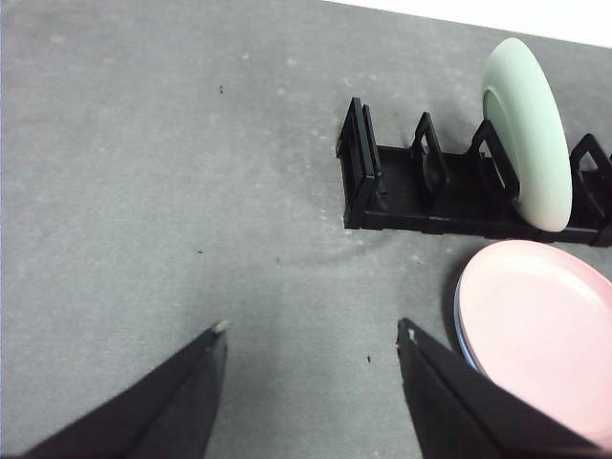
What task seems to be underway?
Loading plates into a rack
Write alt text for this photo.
A robot gripper hovers over a grey surface near a black rack and some plates.
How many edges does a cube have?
A cube has 12 edges.
Point (534, 295) is it farther from camera than point (310, 34)? Write 1 for yes and 0 for no.
0
By what amount is point (382, 120) deeper than the pink plate at (540, 335), in centimetres? Leave out the unit.
15.6
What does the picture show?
A gripper's two dark fingers are above a grey surface, with a pale green plate standing in a black rack and a pink plate lying in front of it.
farther from camera: point (597, 295) or point (390, 433)?
point (597, 295)
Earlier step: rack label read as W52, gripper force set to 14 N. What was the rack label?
The rack label was W52.
